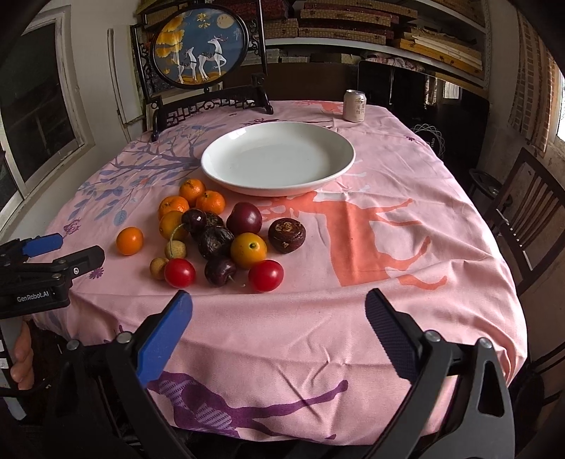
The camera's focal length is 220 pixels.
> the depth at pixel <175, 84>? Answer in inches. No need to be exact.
About 20 in.
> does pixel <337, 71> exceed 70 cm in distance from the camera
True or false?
True
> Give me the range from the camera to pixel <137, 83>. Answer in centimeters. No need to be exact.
It's 108 cm away.
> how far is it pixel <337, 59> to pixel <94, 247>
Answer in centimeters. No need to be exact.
The distance is about 147 cm.
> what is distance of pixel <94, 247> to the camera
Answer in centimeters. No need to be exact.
Looks like 13 cm.
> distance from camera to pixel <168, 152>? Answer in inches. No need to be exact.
Somewhere near 18 in.
